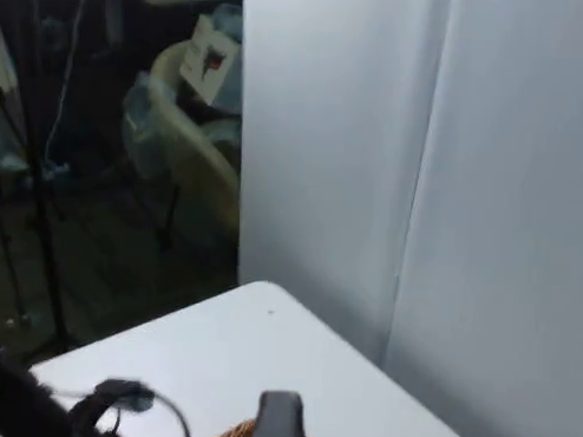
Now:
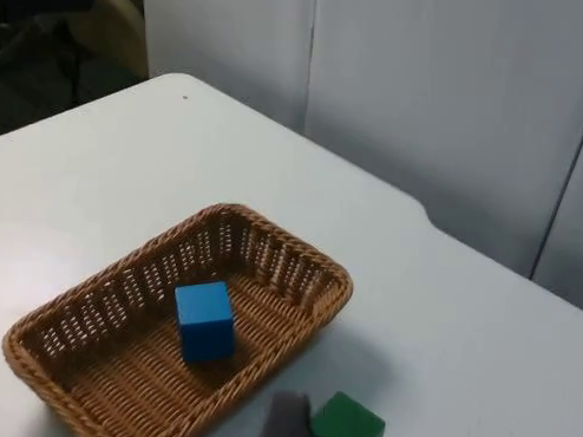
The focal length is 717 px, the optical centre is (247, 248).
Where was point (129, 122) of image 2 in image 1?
[216, 337]
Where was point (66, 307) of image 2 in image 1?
out of view
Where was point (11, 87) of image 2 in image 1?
[110, 208]
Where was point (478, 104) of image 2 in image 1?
[563, 395]
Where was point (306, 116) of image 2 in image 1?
[387, 346]
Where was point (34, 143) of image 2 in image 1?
[126, 355]
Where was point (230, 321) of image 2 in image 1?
out of view
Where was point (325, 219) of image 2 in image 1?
out of view
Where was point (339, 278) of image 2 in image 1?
out of view
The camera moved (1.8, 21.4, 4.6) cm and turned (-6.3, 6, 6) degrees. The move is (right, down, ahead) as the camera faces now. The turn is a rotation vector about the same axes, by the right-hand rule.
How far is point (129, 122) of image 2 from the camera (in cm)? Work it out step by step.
In image 1: (216, 337)
Lens distortion: small
Corrected for the turn = (216, 337) rotated by (6.3, -6, -6) degrees = (146, 265)
Parallax in y = 265 − 122 = 143 px
Pixels from centre = 265 − 248 = 17 px
Depth = (focal length × move down − pixels from centre × move ahead) ÷ parallax = (717 × 21.4 − 17 × 4.6) ÷ 143 = (15343.8 − 78.2) ÷ 143 = 15265.6 ÷ 143 = 106.8 cm
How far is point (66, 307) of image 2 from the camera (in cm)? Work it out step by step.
In image 1: out of view, so can't triangulate
Estimated depth ≈ 67.8 cm
